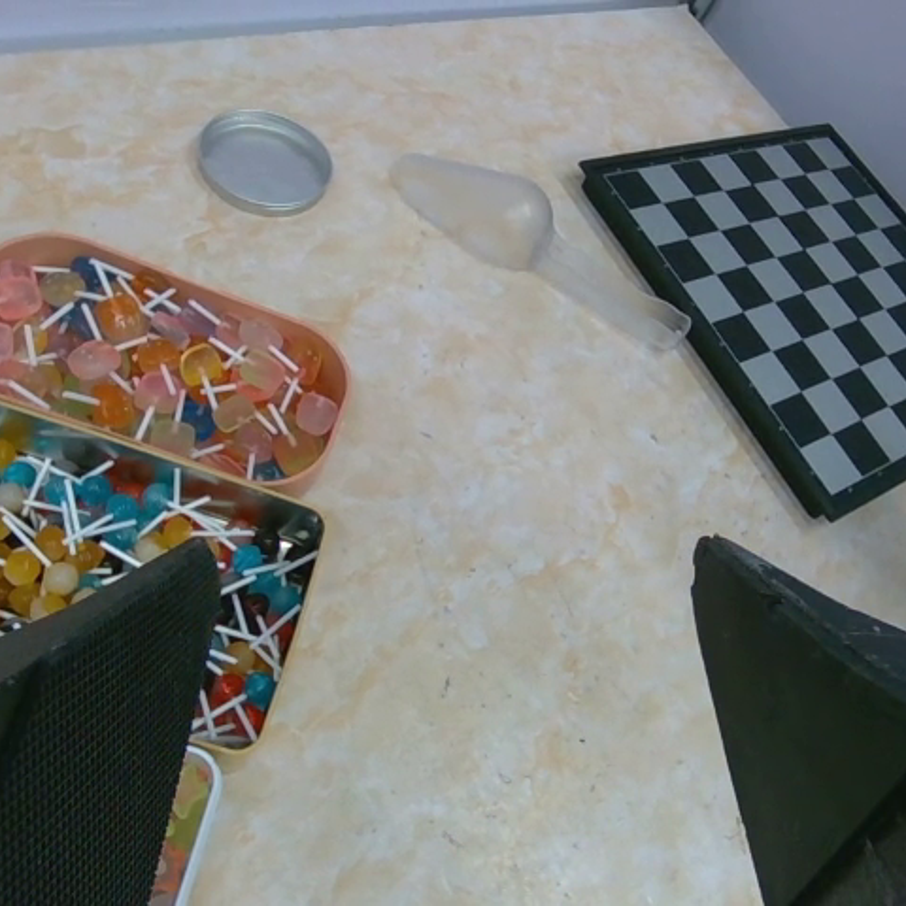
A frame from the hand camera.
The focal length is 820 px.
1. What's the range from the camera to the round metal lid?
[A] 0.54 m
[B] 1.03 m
A
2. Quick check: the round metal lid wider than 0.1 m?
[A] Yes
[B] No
B
